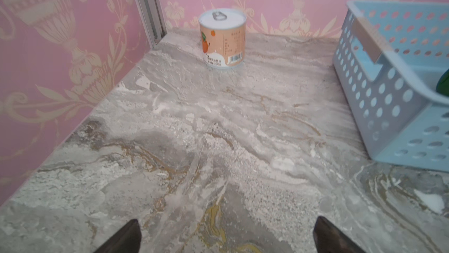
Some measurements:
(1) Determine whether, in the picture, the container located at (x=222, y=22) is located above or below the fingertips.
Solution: Above
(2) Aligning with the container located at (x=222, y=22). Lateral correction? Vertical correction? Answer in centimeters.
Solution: 0.9 centimetres left and 9.8 centimetres up
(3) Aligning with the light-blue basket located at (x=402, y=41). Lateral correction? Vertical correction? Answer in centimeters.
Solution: 26.5 centimetres right and 7.3 centimetres up
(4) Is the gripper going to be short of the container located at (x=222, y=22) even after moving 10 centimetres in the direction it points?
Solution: Yes
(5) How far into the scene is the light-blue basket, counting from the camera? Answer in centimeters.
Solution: Approx. 26.8 centimetres
